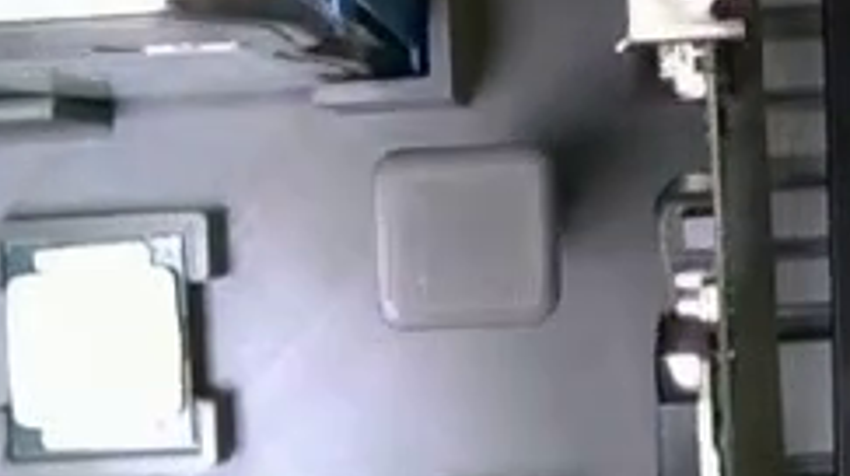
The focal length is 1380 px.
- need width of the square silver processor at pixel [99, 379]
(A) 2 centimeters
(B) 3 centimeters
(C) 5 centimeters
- C
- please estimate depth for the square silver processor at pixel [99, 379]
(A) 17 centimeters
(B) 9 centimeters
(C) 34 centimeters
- C
